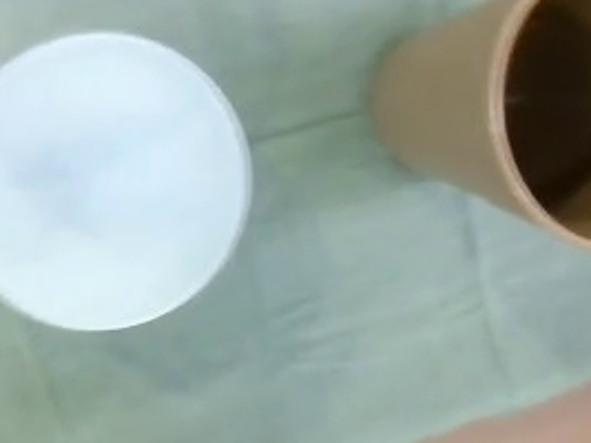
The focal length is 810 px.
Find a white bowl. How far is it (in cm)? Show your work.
Pixel: (98, 162)
Opposite edges: (98, 34), (98, 328)
Size in the image = 328 - 34 = 294 px
Actual size ~ 11.5 cm
Depth = focal length * actual size / size in the image = 810 * 11.5 / 294 = 31.7 cm
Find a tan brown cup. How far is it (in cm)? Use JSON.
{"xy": [574, 102], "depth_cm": 30.1}
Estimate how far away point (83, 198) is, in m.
0.309
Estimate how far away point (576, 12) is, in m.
0.255
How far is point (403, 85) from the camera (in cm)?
29.6
